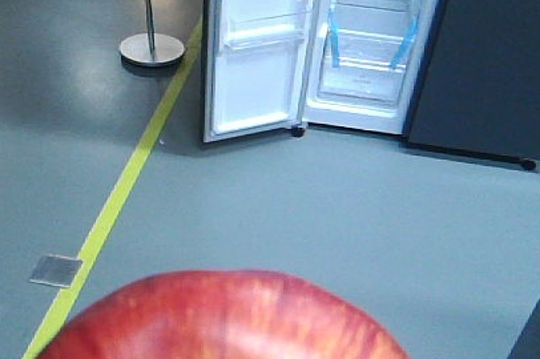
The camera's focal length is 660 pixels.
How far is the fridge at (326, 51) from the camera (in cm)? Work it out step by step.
Physical size ≈ 73.8 cm
Edges: (204, 51), (423, 51)
Size in the image = 423 - 204 = 219 px
Depth = focal length · physical size / size in the image = 660 · 73.8 / 219 = 222.4 cm
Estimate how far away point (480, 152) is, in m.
2.283
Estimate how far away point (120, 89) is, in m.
2.566
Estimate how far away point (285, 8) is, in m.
2.005
